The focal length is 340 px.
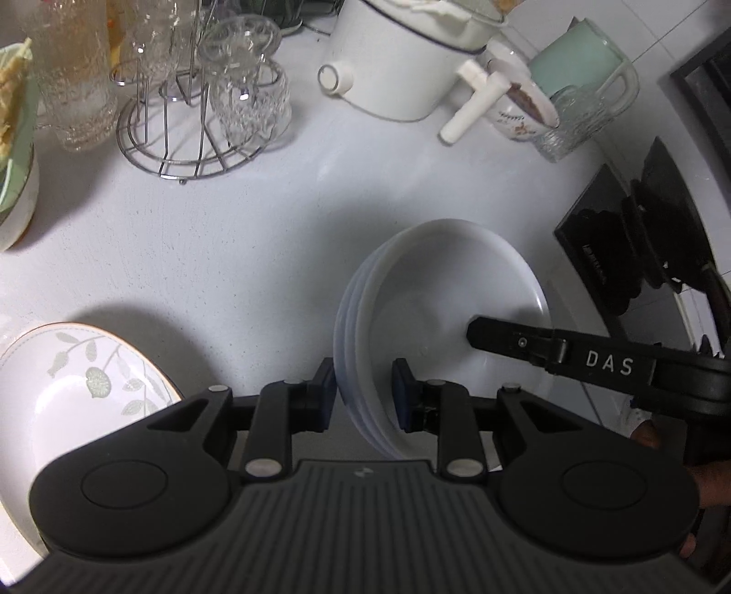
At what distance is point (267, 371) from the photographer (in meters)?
0.245

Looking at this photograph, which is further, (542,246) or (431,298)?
(542,246)

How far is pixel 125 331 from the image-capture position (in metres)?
0.210

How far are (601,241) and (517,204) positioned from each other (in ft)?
0.693

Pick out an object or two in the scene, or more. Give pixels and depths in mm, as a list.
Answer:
- white counter (256,238): 274 mm

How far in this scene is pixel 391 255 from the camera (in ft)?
0.451

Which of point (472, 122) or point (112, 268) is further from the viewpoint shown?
point (472, 122)

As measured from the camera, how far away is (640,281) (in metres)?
0.546

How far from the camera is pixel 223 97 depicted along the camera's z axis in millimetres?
217

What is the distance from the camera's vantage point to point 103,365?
0.562ft

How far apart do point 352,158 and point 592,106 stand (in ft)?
1.354

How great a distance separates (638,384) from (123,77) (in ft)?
1.325

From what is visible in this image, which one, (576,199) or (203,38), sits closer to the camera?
(203,38)

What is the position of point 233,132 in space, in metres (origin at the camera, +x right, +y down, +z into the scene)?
(-0.110, -0.130, 0.251)

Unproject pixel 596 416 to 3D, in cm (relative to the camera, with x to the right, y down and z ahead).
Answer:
(32.5, 18.1, 37.8)

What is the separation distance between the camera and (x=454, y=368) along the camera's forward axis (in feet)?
0.641

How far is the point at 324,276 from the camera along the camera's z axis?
287 millimetres

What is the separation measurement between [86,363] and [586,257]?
1.988 ft
